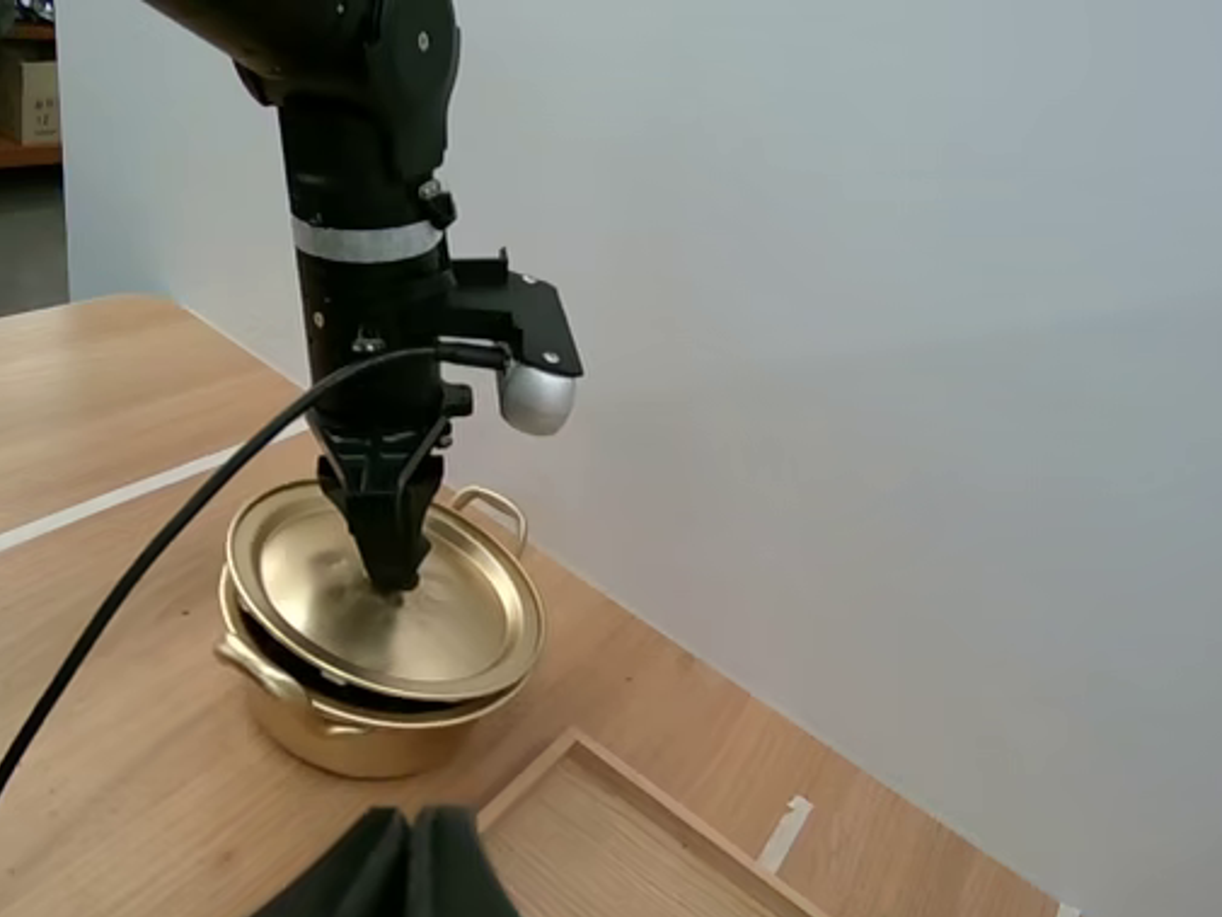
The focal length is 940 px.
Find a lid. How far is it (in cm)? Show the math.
Position in the image: (456, 639)
Endpoints: (228, 565), (542, 625)
Span in the image = √((542 − 228)² + (625 − 565)²) = 320 px
True span ≈ 16.3 cm
Depth = focal length × true span ÷ span in the image = 940 × 16.3 ÷ 320 = 47.9 cm
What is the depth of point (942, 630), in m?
0.539
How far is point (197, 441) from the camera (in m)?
0.663
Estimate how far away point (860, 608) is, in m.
0.562
